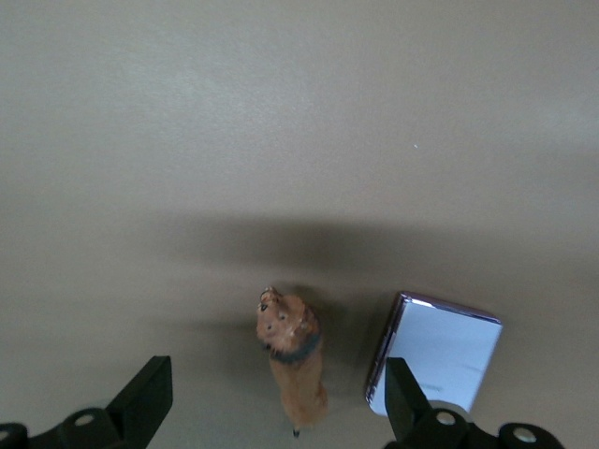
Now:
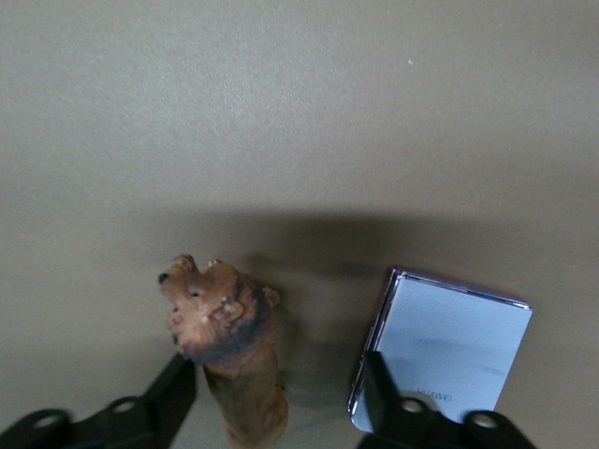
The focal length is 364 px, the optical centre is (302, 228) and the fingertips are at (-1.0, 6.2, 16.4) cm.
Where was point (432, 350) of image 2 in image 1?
[430, 354]
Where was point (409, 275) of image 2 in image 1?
[413, 299]
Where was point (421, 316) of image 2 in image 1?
[422, 329]
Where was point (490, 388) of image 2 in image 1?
[470, 381]
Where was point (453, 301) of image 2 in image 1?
[446, 319]
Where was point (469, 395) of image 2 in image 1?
[455, 386]
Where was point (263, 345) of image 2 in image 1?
[318, 350]
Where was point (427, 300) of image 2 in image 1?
[427, 318]
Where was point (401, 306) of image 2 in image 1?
[408, 322]
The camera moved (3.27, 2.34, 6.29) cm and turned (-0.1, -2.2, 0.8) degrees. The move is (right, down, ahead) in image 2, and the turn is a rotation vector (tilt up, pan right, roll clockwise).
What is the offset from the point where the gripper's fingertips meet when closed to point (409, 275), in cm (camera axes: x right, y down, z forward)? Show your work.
Match in image 1: (413, 299)
Lens distortion: small
Without the rotation = (413, 299) rotated by (0.1, 2.2, -0.8) degrees = (429, 298)
Shift in y = 298 - 275 = 23 px
Pixels from centre = 298 - 228 = 70 px
Depth = (focal length × move down - pixels from centre × move ahead) / shift = (364 × 2.34 - 70 × 6.29) / 23 = (851.76 - 440.3) / 23 = 411.46 / 23 = 17.9 cm
Right of the camera = (x - centre x) × depth / focal length = (409 - 302) × 17.9 / 364 = 5.3 cm
Down from the camera = (y - centre y) × depth / focal length = (275 - 228) × 17.9 / 364 = 2.3 cm
Offset = (right, down, depth) - fingertips = (5.3, 2.3, 17.9) - (-1.0, 6.2, 16.4) = (6.3, -3.9, 1.5) cm
Between the fingers? no
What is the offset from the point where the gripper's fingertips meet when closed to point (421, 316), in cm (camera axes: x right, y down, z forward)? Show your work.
Match in image 1: (422, 329)
Lens distortion: small
Without the rotation = (422, 329) rotated by (0.1, 2.2, -0.8) degrees = (439, 328)
Shift in x = 439 - 421 = 18 px
Pixels from centre = 439 - 302 = 137 px
Depth = (focal length × move right - pixels from centre × move ahead) / shift = (364 × 3.27 - 137 × 6.29) / 18 = (1190.28 - 861.73) / 18 = 328.55 / 18 = 18.3 cm
Right of the camera = (x - centre x) × depth / focal length = (421 - 302) × 18.3 / 364 = 6.0 cm
Down from the camera = (y - centre y) × depth / focal length = (316 - 228) × 18.3 / 364 = 4.4 cm
Offset = (right, down, depth) - fingertips = (6.0, 4.4, 18.3) - (-1.0, 6.2, 16.4) = (7.0, -1.8, 1.9) cm
Between the fingers? no
